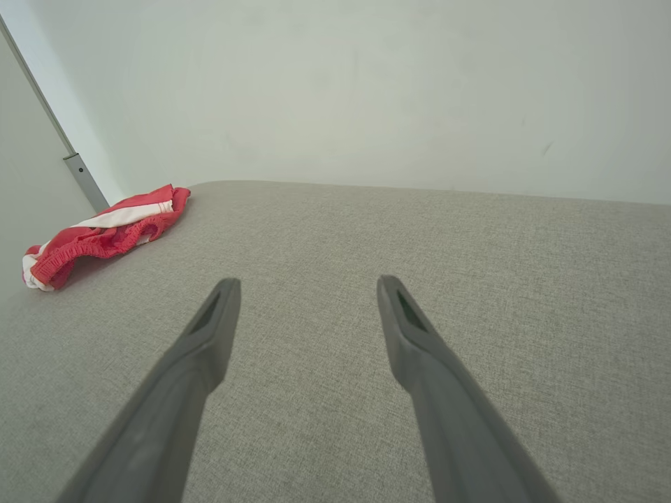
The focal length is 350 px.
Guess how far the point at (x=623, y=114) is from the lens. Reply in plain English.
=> From where the picture was taken, the point at (x=623, y=114) is about 41.2 cm away.
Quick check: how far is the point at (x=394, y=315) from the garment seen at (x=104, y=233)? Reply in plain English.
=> The actual distance between the point at (x=394, y=315) and the garment seen at (x=104, y=233) is close to 41.9 cm.
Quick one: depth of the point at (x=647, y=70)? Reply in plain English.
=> Looking through the camera, the point at (x=647, y=70) is about 38.3 cm away.
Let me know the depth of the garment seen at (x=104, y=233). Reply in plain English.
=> The camera sees the garment seen at (x=104, y=233) at a depth of 39.2 cm.
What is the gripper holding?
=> The gripper isn't holding anything; its fingers are open and empty.
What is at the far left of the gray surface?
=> It is a crumpled red and white piece of cloth, possibly a garment.
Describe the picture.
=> Two open gray gripper fingers reach over a plain gray fabric-like surface, with a crumpled red and white cloth at the left and a pale wall behind.
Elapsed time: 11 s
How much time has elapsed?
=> 11 seconds have elapsed.
